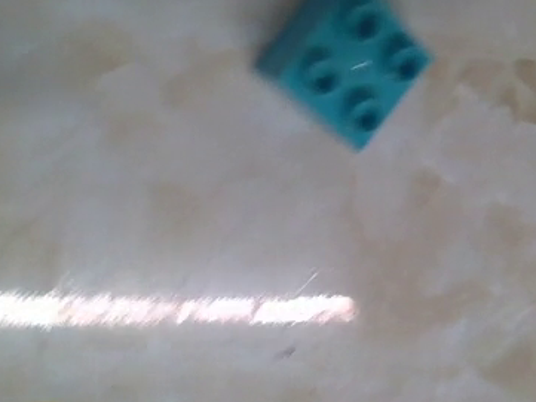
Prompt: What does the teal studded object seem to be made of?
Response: Hard plastic

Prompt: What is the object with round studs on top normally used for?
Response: It is normally used as a toy for building things by snapping pieces together.

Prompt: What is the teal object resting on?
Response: The teal object is on a pale, mottled beige surface.

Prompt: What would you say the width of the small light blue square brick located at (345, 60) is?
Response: Around 3.4 cm, I'd say.

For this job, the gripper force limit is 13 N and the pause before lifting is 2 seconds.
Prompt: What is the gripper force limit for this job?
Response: The gripper force limit is 13 N.

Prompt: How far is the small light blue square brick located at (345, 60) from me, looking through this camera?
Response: Estimated at 14.3 cm.

